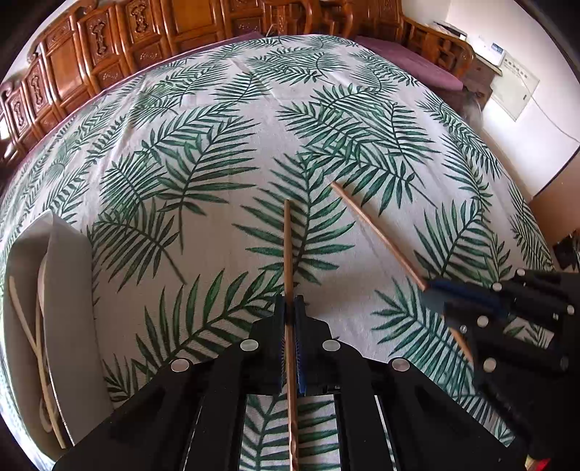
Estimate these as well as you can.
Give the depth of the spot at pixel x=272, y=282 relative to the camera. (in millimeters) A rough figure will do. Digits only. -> 136
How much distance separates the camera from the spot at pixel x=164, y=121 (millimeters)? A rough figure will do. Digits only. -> 207
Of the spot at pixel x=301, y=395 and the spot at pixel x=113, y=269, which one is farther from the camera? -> spot at pixel x=113, y=269
